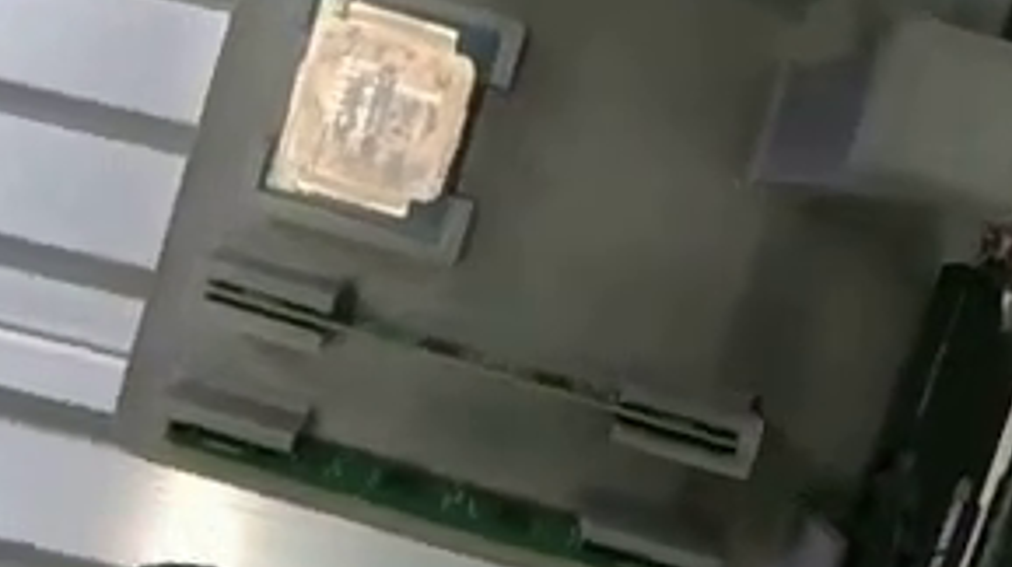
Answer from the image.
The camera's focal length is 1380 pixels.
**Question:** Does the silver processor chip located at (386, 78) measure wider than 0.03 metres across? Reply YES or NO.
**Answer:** YES

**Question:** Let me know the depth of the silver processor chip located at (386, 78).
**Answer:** 0.346 metres

